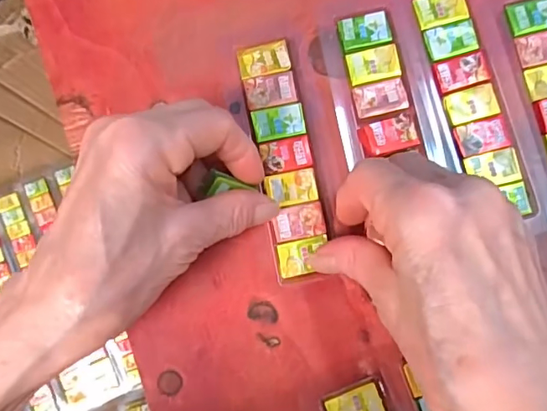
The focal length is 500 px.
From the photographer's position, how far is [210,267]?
250 millimetres

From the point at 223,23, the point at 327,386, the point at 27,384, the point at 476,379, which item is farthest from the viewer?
the point at 223,23

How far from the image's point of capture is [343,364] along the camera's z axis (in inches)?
9.50

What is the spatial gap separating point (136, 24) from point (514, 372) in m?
0.237

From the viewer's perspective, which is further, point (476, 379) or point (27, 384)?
point (27, 384)

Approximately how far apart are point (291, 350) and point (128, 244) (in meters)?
0.104

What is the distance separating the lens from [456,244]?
0.164 metres

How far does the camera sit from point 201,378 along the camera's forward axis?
0.796 feet

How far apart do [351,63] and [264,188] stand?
77 mm

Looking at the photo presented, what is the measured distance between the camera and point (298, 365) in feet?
0.797

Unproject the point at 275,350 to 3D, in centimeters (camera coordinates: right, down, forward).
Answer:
(0.1, 7.1, 24.4)

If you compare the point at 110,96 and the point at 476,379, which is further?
the point at 110,96

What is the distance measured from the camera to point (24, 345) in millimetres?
181

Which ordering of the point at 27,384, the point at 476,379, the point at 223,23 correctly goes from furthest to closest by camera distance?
the point at 223,23
the point at 27,384
the point at 476,379

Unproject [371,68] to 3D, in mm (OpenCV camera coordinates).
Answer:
(49, -68, 251)

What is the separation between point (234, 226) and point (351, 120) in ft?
0.266

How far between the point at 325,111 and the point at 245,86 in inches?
1.66

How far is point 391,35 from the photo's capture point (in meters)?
0.252

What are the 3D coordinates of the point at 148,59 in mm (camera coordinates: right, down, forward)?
(-65, -76, 262)

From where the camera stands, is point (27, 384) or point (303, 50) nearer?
point (27, 384)

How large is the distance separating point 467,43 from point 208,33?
13.2 centimetres

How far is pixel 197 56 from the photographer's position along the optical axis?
0.261m

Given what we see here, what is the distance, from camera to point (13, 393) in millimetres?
185
